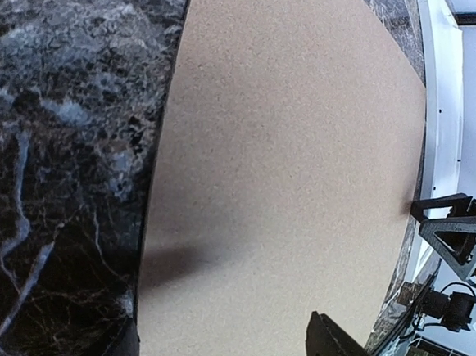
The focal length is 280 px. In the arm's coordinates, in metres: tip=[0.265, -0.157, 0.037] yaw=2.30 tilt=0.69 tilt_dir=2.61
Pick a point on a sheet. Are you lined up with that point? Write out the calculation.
Sheet: pixel (224, 346)
Where the gripper would land if it went straight down: (190, 303)
Offset right in the image ≈ 0.018 m
Offset up in the image ≈ -0.039 m
Image right, in the arm's axes = (cos(yaw), sin(yaw)) = (cos(2.30), sin(2.30)) = (-0.666, 0.746)
Image up, in the arm's axes = (-sin(yaw), cos(yaw)) = (-0.746, -0.666)
Move = offset right · image right + offset up · image up = 0.018 · (-0.666, 0.746) + (-0.039) · (-0.746, -0.666) = (0.017, 0.039) m
Target = tip + move = (0.265, -0.157) + (0.017, 0.039) = (0.282, -0.118) m
Length of the move = √(0.017² + 0.039²) = 0.043 m
Lined up (within 0.02 m)? 0.043 ≥ 0.02, so no
